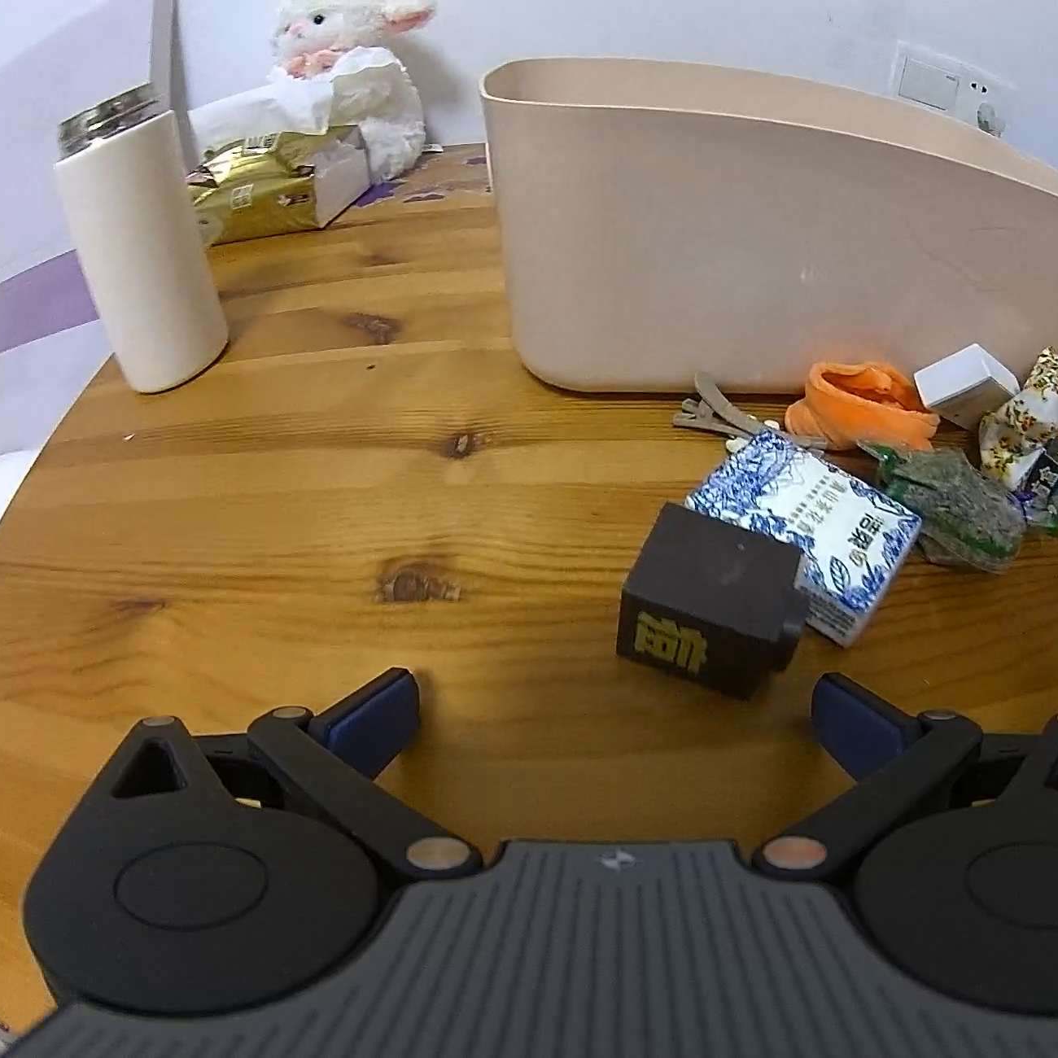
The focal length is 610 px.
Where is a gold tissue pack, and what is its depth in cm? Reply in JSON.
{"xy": [280, 181], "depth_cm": 33.8}
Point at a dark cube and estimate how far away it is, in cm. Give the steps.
Pixel: (714, 611)
Endpoints: (630, 573), (800, 633)
Size in the image = sqrt((800 - 630)**2 + (633 - 573)**2) = 180 px
True size ~ 4.4 cm
Distance = focal length * true size / size in the image = 610 * 4.4 / 180 = 14.9 cm
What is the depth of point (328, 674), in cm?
15.5
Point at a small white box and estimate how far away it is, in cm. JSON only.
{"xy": [967, 383], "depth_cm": 19.5}
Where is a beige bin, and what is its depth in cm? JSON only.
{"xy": [736, 225], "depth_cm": 17.2}
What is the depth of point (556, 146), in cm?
15.1
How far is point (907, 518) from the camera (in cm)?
17.5
